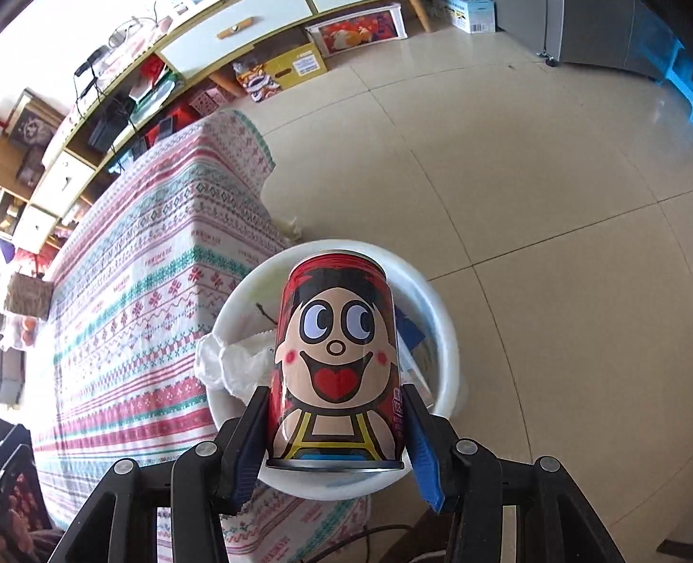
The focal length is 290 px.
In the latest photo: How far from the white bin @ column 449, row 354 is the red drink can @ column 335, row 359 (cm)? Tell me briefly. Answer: Straight line: 12.9 cm.
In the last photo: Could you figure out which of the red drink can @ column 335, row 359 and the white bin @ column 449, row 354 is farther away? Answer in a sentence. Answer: The white bin is the farther one.
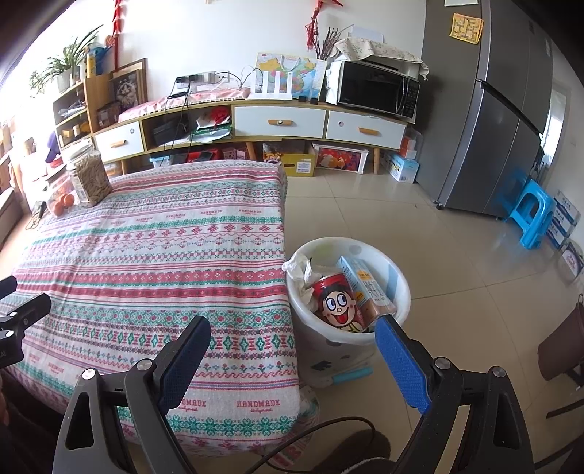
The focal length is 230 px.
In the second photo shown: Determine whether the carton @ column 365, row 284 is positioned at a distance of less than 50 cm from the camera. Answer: yep
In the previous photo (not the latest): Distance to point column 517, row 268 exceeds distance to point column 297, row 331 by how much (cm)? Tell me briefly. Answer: About 37.9 cm further away.
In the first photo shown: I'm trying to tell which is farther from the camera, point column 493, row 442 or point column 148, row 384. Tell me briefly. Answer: Probably point column 493, row 442.
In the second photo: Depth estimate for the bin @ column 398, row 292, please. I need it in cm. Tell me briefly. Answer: Somewhere near 32.8 cm.
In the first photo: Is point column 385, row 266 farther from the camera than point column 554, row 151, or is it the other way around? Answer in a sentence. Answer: Point column 554, row 151 is the farther one.
